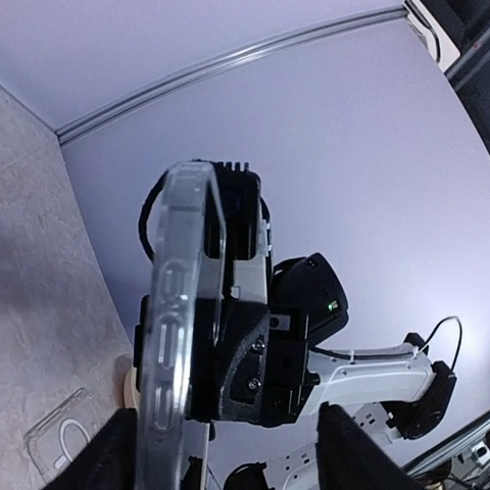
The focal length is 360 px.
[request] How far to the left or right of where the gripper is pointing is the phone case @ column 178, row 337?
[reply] Left 1 cm
